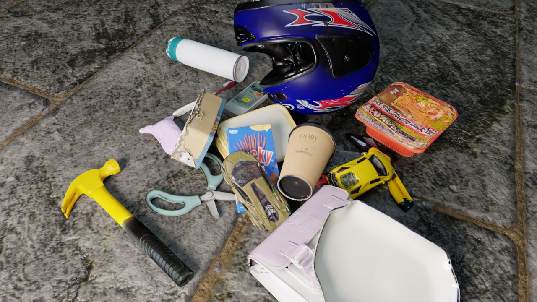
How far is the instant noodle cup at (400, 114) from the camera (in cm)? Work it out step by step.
Edges: (372, 97), (438, 136)
Actual size across the line of sight ≈ 16.6 cm
Size in the image = √((438 - 372)² + (136 - 97)²) = 77 px
Focal length ≈ 380 px
Distance = focal length × actual size / size in the image = 380 × 16.6 / 77 = 81.9 cm
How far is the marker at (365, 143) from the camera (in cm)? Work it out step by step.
Edges: (344, 135), (380, 151)
Actual size across the line of sight ≈ 8.4 cm
Size in the image = √((380 - 344)² + (151 - 135)²) = 39 px
Distance = focal length × actual size / size in the image = 380 × 8.4 / 39 = 81.8 cm
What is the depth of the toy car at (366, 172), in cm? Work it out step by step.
Edges: (332, 185), (387, 155)
Actual size across the line of sight ≈ 11.6 cm
Size in the image = √((387 - 332)² + (185 - 155)²) = 63 px
Distance = focal length × actual size / size in the image = 380 × 11.6 / 63 = 70.0 cm
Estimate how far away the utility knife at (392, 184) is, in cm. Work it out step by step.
Edges: (364, 136), (408, 209)
Actual size across the line of sight ≈ 17.4 cm
Size in the image = √((408 - 364)² + (209 - 136)²) = 85 px
Distance = focal length × actual size / size in the image = 380 × 17.4 / 85 = 77.8 cm
